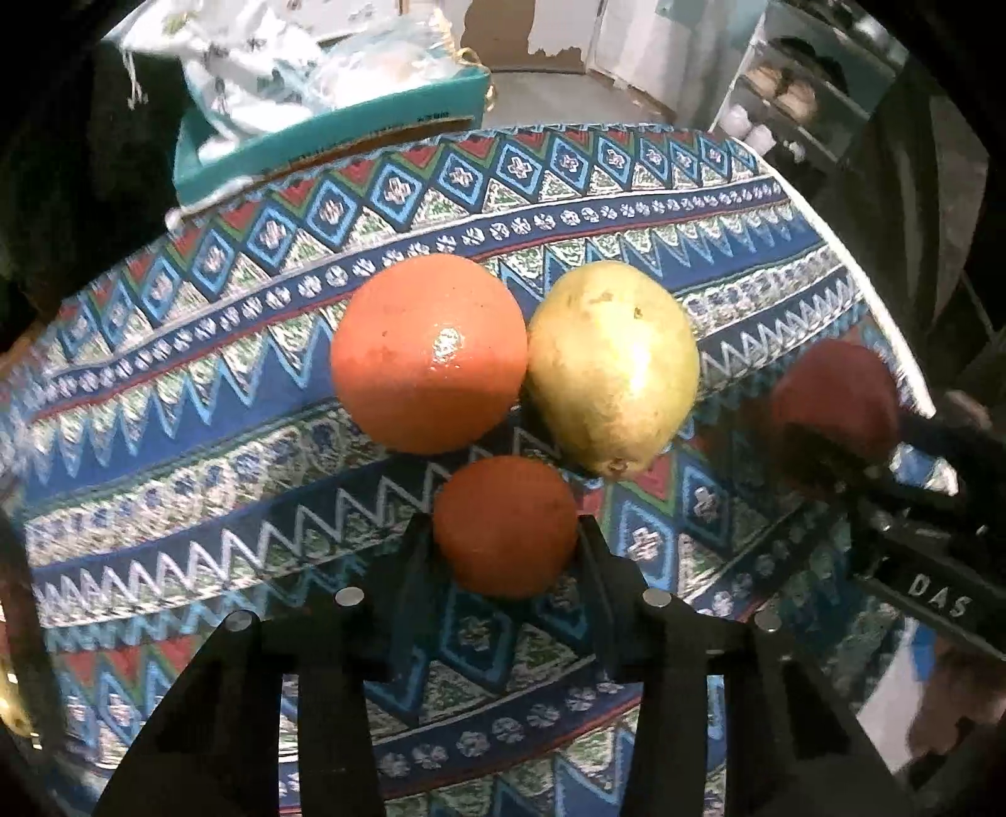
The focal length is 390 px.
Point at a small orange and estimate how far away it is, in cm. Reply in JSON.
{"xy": [504, 517], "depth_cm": 10.1}
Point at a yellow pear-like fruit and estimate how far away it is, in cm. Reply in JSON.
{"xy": [613, 352], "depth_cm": 10.7}
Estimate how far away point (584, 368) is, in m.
0.110
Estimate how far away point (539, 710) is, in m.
0.111
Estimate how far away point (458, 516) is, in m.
0.103
